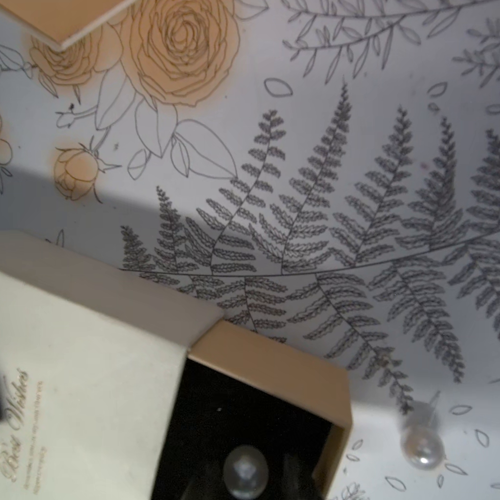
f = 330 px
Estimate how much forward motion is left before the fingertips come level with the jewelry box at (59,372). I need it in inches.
about 0.5 inches
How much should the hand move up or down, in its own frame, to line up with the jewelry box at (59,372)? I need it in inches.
1.0 inches up
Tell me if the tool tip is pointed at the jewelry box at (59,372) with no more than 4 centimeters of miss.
no
